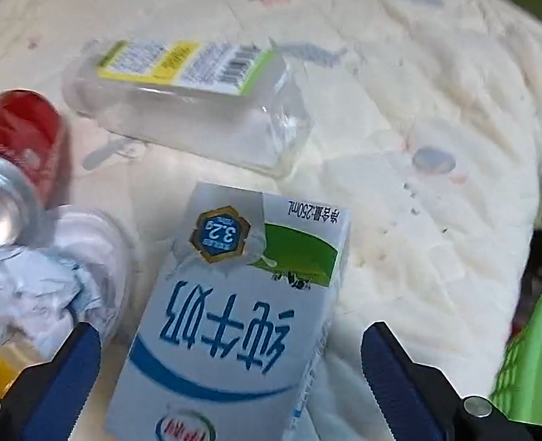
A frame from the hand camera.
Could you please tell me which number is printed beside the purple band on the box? The band is green, not purple.
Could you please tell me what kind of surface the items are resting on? They are resting on a wrinkled, off-white surface that looks like quilted fabric.
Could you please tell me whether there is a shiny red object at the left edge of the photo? Yes, there is a shiny red object at the left edge.
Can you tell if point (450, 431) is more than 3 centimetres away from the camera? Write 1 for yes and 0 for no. 1
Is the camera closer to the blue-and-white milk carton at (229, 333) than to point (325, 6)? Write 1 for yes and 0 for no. 1
